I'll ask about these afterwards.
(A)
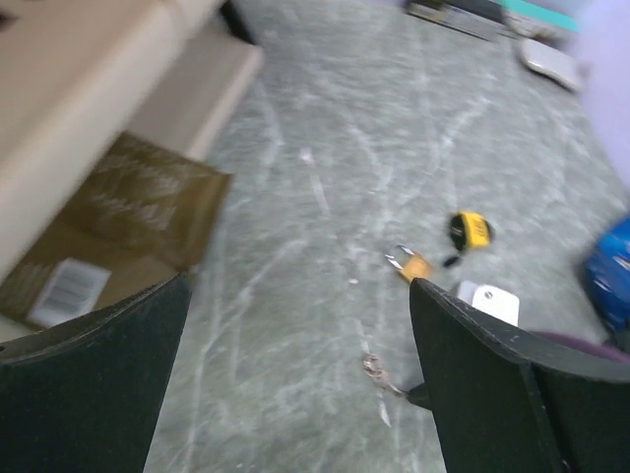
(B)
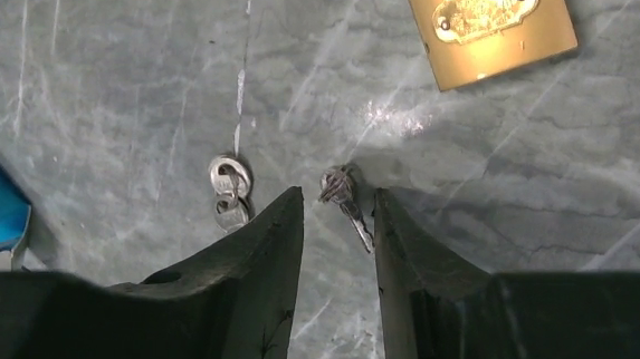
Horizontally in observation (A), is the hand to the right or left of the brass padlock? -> left
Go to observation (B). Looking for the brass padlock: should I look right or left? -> right
